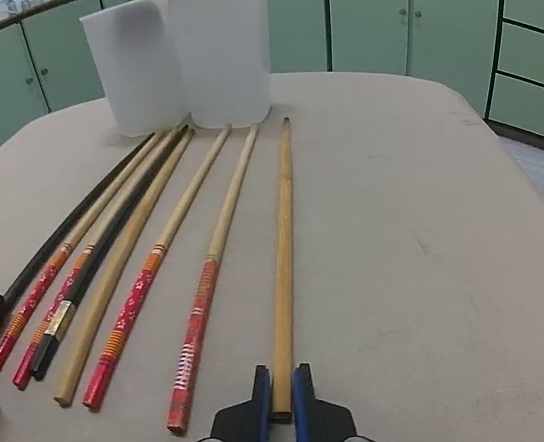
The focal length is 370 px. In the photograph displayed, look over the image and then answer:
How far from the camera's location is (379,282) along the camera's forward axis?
0.495 ft

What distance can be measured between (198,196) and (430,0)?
1475 mm

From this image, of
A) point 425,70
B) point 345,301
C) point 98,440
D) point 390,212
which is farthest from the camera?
point 425,70

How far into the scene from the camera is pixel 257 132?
282 mm

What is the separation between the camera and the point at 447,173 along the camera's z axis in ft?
0.709

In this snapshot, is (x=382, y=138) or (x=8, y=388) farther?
(x=382, y=138)

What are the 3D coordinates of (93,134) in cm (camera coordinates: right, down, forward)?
(-18.1, -9.4, 34.1)

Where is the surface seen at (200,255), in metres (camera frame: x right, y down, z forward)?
(-0.035, 0.016, 0.176)

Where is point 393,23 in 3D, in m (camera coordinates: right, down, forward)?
(0.491, -0.849, 1.337)

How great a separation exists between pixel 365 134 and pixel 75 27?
166.5 centimetres

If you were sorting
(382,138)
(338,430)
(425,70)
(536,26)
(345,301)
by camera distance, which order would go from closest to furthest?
(338,430) → (345,301) → (382,138) → (536,26) → (425,70)

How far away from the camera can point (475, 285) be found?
14.3cm

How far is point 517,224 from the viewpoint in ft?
0.567

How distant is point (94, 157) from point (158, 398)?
0.797ft

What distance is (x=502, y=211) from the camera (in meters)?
0.182

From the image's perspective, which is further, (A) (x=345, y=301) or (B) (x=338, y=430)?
(A) (x=345, y=301)

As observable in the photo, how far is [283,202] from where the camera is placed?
0.198 m

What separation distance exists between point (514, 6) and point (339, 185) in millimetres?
1452

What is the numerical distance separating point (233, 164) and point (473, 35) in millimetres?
1441

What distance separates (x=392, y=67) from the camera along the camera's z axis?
1.462 metres

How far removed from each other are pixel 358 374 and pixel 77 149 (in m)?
0.322

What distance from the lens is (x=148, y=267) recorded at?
16.8 cm

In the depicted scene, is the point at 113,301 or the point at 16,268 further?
the point at 16,268
